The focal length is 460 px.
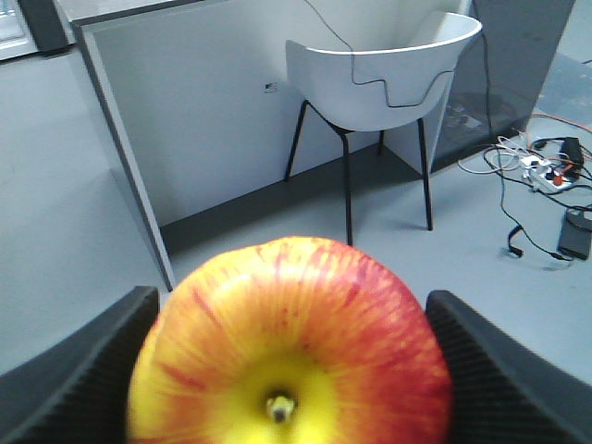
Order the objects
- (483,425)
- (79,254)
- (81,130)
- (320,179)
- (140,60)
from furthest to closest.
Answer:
1. (81,130)
2. (320,179)
3. (79,254)
4. (140,60)
5. (483,425)

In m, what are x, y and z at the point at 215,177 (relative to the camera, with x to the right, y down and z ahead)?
(-0.305, -0.122, 1.786)

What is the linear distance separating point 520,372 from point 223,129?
5.354 feet

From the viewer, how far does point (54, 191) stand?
6.442ft

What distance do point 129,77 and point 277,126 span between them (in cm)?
59.4

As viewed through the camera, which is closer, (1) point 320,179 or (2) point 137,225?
(2) point 137,225

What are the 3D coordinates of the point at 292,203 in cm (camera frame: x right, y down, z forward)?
(-0.4, -2.1, 188.3)

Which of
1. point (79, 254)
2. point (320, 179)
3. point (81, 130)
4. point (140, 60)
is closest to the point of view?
point (140, 60)

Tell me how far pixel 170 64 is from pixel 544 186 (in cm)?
155.2

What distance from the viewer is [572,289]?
61.29 inches

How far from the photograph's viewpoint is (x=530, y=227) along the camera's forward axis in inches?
69.45

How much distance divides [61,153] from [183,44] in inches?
43.80

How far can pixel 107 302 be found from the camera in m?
1.554

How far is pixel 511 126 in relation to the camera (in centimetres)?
213.9

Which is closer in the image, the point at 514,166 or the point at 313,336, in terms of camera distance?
the point at 313,336

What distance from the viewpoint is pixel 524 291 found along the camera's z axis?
155.4cm

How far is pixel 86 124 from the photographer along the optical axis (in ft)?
7.607

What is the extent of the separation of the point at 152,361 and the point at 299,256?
37mm

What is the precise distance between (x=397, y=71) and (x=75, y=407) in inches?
50.28

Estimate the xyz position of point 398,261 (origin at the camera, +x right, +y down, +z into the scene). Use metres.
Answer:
(0.379, 0.193, 1.654)

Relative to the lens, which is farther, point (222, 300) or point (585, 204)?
point (585, 204)

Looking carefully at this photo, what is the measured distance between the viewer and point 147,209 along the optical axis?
1316mm

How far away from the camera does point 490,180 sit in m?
1.963
